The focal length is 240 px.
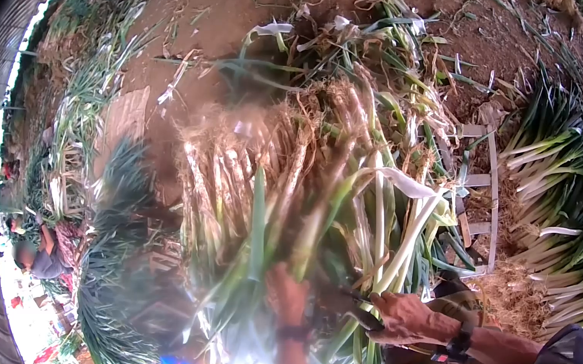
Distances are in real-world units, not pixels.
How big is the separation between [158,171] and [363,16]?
1.405 metres

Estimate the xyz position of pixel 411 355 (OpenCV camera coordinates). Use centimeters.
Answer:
(27.6, 41.2, 39.4)

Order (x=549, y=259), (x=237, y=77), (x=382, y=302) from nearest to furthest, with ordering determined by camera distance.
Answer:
1. (x=382, y=302)
2. (x=549, y=259)
3. (x=237, y=77)

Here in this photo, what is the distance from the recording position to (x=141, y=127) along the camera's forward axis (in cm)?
128.3

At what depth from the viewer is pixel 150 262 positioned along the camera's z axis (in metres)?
1.109

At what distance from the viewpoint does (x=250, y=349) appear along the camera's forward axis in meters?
0.574

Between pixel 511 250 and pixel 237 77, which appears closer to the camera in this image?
pixel 511 250

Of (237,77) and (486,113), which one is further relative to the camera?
(237,77)

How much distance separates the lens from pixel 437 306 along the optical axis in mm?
508

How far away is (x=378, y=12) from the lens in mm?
872

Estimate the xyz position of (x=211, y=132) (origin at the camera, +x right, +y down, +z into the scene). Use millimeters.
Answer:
(-222, -136, 617)

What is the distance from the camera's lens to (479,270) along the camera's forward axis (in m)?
0.601

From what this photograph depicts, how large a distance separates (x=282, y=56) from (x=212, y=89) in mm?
404

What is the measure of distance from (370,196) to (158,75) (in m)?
1.462

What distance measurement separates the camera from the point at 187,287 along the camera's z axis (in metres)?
0.768

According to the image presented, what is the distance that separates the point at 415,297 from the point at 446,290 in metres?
0.433

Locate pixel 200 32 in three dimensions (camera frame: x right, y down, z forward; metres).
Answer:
(-0.574, -0.909, 1.157)

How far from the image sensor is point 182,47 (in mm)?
1175

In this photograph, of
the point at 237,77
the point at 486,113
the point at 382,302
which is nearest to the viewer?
the point at 382,302

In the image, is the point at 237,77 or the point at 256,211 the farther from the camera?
the point at 237,77

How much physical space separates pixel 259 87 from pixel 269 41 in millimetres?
272

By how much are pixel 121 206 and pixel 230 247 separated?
1.017m

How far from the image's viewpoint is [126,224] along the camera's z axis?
1.106 m
